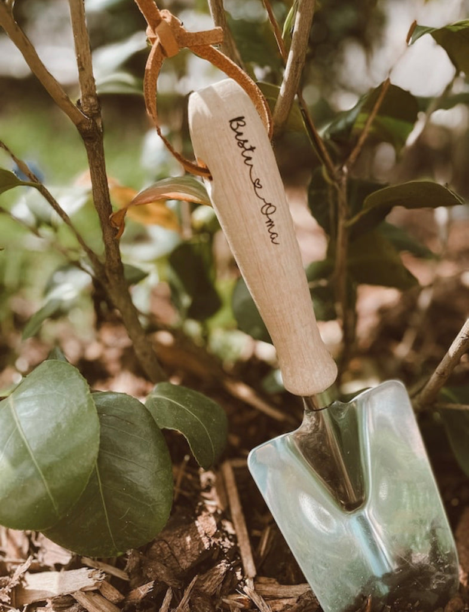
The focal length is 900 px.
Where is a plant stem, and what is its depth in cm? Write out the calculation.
Pixel: (342, 265)
Endpoints: (342, 170), (343, 360)
Apparent size = sqrt((343 - 342)**2 + (360 - 170)**2) = 190 px
True size ~ 9.4 cm
Depth = focal length * true size / apparent size = 900 * 9.4 / 190 = 44.5 cm
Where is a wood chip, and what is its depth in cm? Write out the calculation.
Pixel: (238, 520)
Endpoints: (225, 462), (252, 577)
Apparent size = sqrt((252 - 225)**2 + (577 - 462)**2) = 118 px
True size ~ 5.6 cm
Depth = focal length * true size / apparent size = 900 * 5.6 / 118 = 42.7 cm
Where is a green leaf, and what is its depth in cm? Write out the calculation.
Pixel: (121, 484)
Endpoints: (100, 556), (141, 404)
Apparent size = sqrt((141 - 100)**2 + (556 - 404)**2) = 157 px
True size ~ 6.3 cm
Depth = focal length * true size / apparent size = 900 * 6.3 / 157 = 36.1 cm
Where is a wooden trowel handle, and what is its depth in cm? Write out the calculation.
Pixel: (260, 229)
Endpoints: (211, 86), (316, 392)
Apparent size = sqrt((316 - 211)**2 + (392 - 86)**2) = 324 px
True size ~ 12.5 cm
Depth = focal length * true size / apparent size = 900 * 12.5 / 324 = 34.7 cm
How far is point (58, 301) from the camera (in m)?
0.451
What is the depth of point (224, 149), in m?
0.334
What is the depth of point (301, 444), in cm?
40.6
